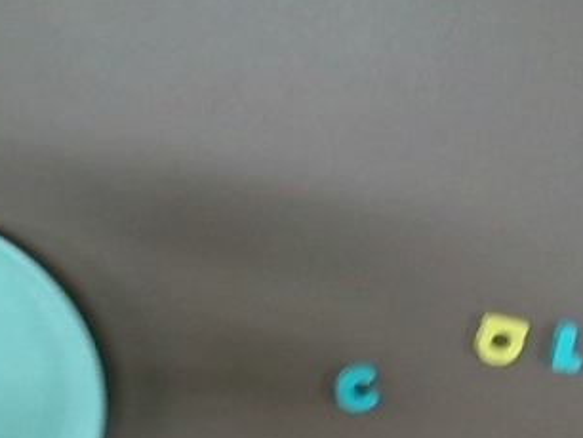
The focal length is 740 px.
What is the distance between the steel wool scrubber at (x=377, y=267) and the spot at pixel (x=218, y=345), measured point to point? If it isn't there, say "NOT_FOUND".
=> NOT_FOUND
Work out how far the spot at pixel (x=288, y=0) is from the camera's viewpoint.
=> Close to 36.5 cm.
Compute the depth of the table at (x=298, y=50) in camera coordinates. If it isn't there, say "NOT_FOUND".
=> About 36.8 cm from the camera.
